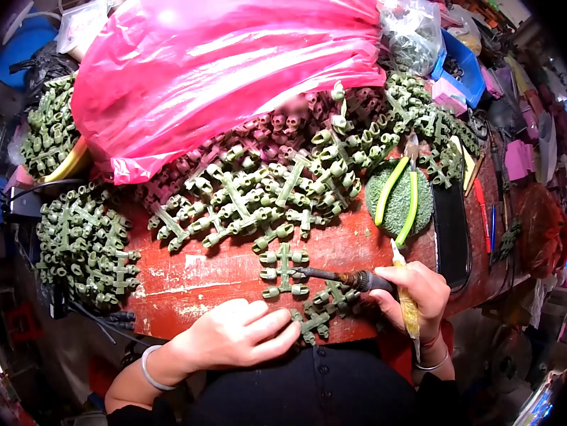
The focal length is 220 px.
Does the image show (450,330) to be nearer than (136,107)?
No

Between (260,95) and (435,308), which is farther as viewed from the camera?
(260,95)

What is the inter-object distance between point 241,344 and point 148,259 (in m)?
0.169

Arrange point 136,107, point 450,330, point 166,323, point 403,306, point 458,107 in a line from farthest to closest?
point 450,330 > point 458,107 > point 166,323 > point 403,306 > point 136,107

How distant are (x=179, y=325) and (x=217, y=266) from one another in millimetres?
105

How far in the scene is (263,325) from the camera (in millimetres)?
198

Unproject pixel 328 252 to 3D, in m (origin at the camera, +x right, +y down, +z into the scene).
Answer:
(0.055, 0.049, 0.263)

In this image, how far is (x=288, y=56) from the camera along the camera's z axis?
0.178m

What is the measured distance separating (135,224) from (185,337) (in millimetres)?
166

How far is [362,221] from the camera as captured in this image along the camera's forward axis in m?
0.270

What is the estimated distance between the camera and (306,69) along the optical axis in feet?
0.660

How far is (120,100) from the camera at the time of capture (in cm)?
15.8

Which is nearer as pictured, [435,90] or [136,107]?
[136,107]

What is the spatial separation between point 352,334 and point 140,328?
0.307 metres

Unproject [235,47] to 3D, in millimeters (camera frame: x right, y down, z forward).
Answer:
(-44, -163, 165)

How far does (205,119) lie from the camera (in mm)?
225

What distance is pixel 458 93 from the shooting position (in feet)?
0.896

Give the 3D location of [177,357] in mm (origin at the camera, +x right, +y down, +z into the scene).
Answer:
(-127, 174, 199)

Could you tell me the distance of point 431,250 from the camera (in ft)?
0.888

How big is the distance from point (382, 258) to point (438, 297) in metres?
0.102

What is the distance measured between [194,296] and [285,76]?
285 mm

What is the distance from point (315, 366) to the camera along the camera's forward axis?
198mm

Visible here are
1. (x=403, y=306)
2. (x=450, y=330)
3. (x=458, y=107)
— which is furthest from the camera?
(x=450, y=330)
